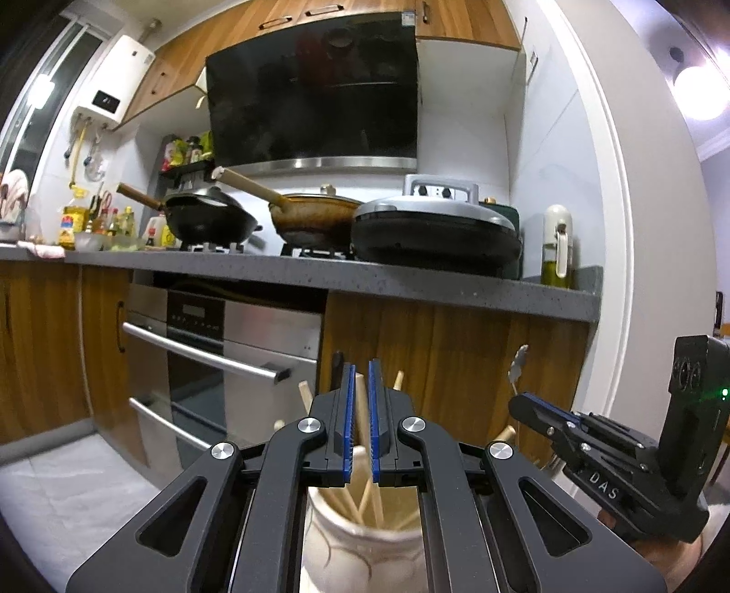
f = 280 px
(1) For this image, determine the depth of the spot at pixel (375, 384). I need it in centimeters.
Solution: Depth: 10.2 cm.
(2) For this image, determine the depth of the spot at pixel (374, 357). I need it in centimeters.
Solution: Depth: 42.7 cm.
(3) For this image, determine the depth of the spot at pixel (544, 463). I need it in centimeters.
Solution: Depth: 36.1 cm.
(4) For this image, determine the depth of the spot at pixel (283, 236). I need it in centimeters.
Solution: Depth: 72.4 cm.
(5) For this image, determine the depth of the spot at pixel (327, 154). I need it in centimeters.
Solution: Depth: 95.2 cm.
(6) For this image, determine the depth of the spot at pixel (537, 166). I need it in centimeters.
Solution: Depth: 59.4 cm.
